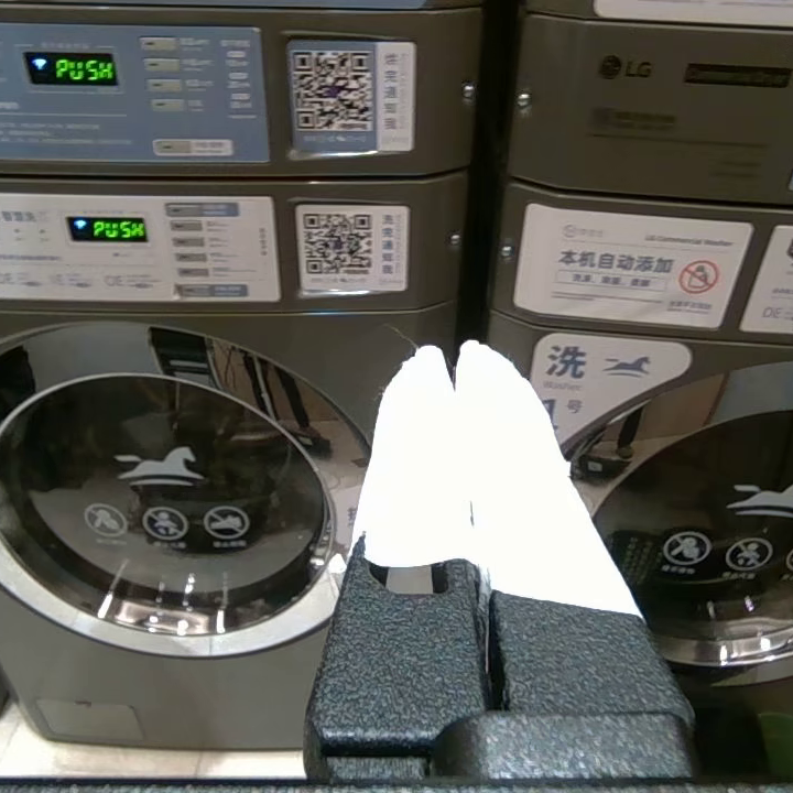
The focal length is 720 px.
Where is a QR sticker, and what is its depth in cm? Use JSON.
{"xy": [349, 235], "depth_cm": 65.7}
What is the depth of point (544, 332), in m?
0.699
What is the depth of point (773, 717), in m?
0.977
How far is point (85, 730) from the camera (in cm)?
118.1
